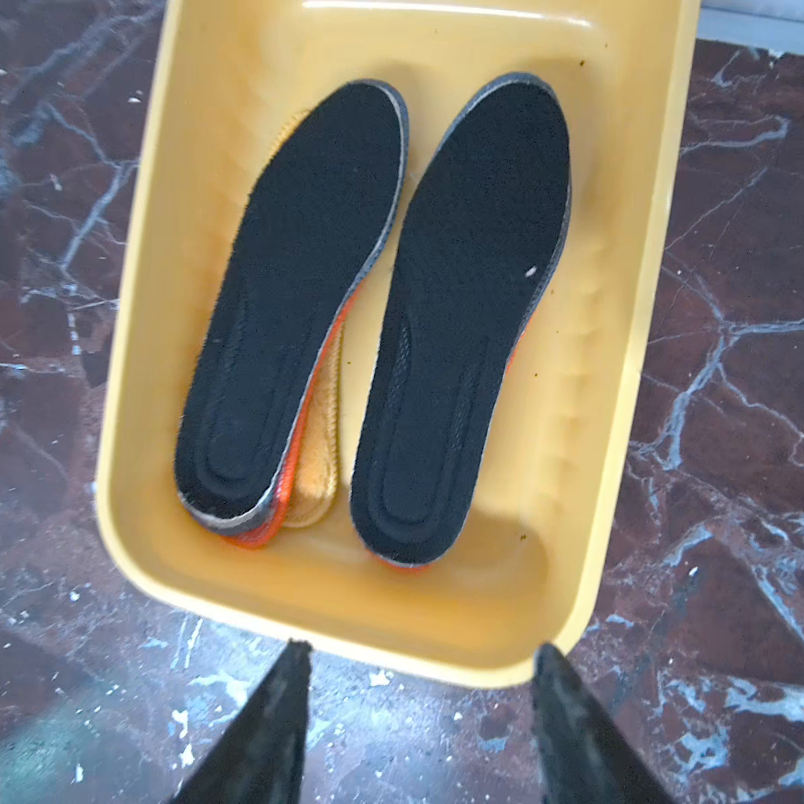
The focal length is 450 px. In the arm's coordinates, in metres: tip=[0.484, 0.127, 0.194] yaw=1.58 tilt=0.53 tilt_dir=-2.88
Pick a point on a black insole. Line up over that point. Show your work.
Black insole: at (482, 238)
Spot straight below the gripper: (458, 524)
Gap right in the picture ~ 0.012 m
Gap up in the picture ~ 0.138 m
Picture right, in the arm's axes = (cos(yaw), sin(yaw)) = (cos(1.58), sin(1.58)) = (-0.009, 1.000)
Picture up, in the arm's axes = (-sin(yaw), cos(yaw)) = (-1.000, -0.009)
Move = gap right * picture right + gap up * picture up = 0.012 * (-0.009, 1.000) + 0.138 * (-1.000, -0.009) = (-0.138, 0.011) m
Goal = tip + move = (0.484, 0.127) + (-0.138, 0.011) = (0.346, 0.138) m
Distance to move = sqrt((-0.138)**2 + 0.011**2) = 0.138 m
Lined up before the move (within 0.02 m)? 0.138 >= 0.02, so no
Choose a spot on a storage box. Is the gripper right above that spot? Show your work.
Storage box: at (254, 59)
Spot straight below the gripper: (458, 524)
Gap right in the picture ~ -0.126 m
Gap up in the picture ~ 0.254 m
Picture right, in the arm's axes = (cos(yaw), sin(yaw)) = (cos(1.58), sin(1.58)) = (-0.009, 1.000)
Picture up, in the arm's axes = (-sin(yaw), cos(yaw)) = (-1.000, -0.009)
Move = gap right * picture right + gap up * picture up = -0.126 * (-0.009, 1.000) + 0.254 * (-1.000, -0.009) = (-0.253, -0.128) m
Goal = tip + move = (0.484, 0.127) + (-0.253, -0.128) = (0.231, -0.001) m
Distance to move = sqrt((-0.253)**2 + (-0.128)**2) = 0.284 m
Lined up (within 0.02 m)? 0.284 >= 0.02, so no
